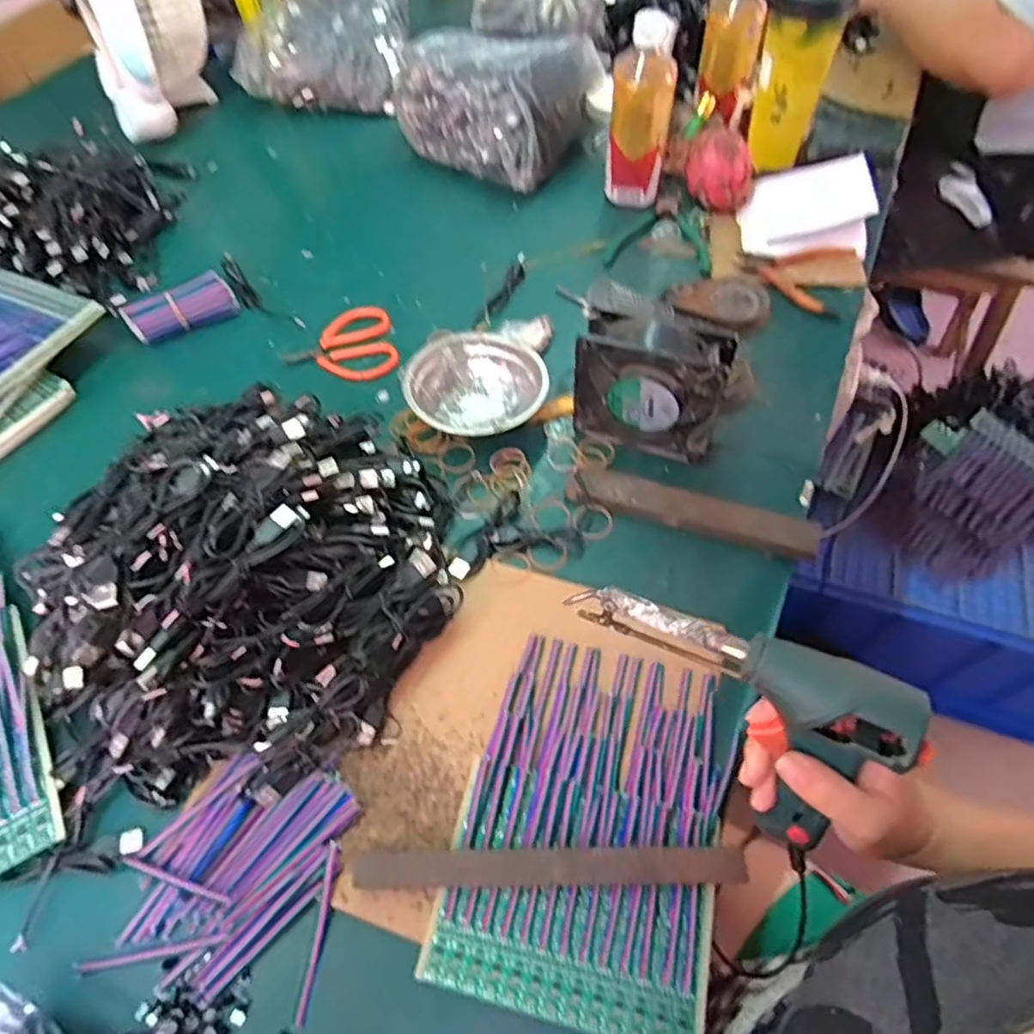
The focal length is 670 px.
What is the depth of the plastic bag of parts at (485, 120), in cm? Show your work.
Edge pixels: (396, 75), (602, 75)
True span across the view ≈ 25.7 cm
Span in pixels = 602 - 396 = 206 px
Depth = focal length × true span / span in pixels = 670 × 25.7 / 206 = 83.6 cm
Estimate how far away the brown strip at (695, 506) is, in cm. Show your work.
Edge pixels: (572, 480), (819, 546)
True span across the view ≈ 21.3 cm
Span in pixels = √((819 - 572)² + (546 - 480)²) = 256 px
Depth = focal length × true span / span in pixels = 670 × 21.3 / 256 = 55.7 cm
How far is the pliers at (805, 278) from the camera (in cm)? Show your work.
Edge pixels: (745, 271), (862, 260)
True span across the view ≈ 12.5 cm
Span in pixels = √((862 - 745)² + (271 - 260)²) = 118 px
Depth = focal length × true span / span in pixels = 670 × 12.5 / 118 = 71.0 cm
